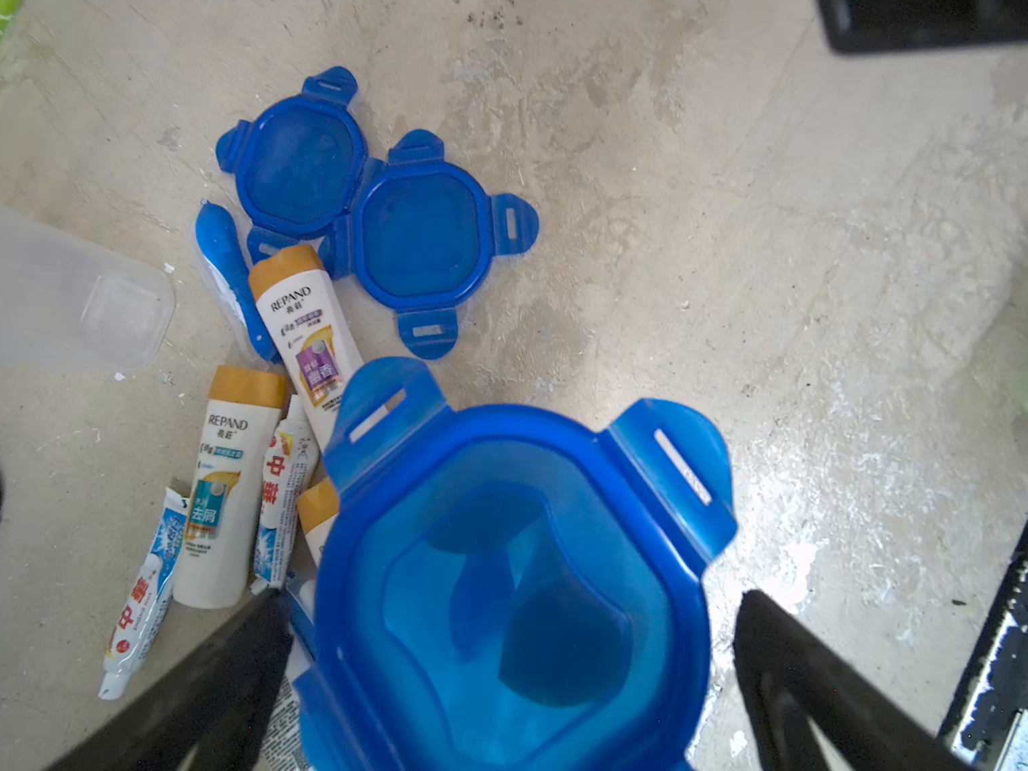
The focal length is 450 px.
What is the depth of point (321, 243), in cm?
27.4
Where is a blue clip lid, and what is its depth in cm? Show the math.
Position in the image: (511, 643)
Opposite edges: (322, 557), (707, 621)
Apparent size = sqrt((707 - 322)^2 + (621 - 557)^2) = 390 px
Actual size ≈ 8.3 cm
Distance = focal length * actual size / apparent size = 450 * 8.3 / 390 = 9.6 cm
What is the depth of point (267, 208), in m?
0.28
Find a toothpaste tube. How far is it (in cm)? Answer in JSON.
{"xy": [152, 589], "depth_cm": 25.3}
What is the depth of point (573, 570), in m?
0.10
